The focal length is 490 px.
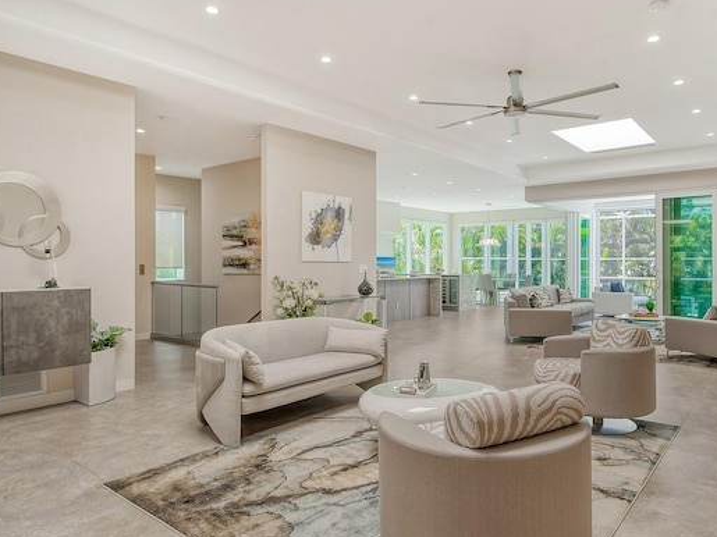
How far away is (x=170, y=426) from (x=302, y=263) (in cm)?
306

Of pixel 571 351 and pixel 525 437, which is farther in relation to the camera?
pixel 571 351

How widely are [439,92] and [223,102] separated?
2.44 meters

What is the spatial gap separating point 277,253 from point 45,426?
304 cm

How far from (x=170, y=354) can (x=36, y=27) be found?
450 cm

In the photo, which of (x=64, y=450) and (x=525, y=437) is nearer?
(x=525, y=437)

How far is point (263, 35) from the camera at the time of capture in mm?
4365

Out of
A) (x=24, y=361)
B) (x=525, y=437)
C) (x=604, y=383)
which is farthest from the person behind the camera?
(x=24, y=361)

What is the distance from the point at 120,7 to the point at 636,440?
5.16m

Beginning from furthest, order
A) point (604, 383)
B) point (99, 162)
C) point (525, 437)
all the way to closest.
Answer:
point (99, 162) > point (604, 383) > point (525, 437)

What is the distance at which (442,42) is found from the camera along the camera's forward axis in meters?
4.37

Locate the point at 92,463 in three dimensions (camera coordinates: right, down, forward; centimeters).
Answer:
(-171, 126, 333)

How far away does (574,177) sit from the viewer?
9.94 metres

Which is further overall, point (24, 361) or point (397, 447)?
point (24, 361)

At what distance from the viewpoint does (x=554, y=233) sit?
15.4 meters

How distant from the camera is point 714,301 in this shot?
8.58m

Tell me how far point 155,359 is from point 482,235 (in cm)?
1277

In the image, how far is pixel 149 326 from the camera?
8624 mm

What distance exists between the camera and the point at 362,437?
368 cm

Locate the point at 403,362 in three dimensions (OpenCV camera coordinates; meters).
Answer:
(0.59, 1.21, 6.39)

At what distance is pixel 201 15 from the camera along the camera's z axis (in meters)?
4.07

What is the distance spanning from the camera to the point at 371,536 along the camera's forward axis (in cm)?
236

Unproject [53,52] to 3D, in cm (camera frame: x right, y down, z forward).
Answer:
(-253, -181, 426)
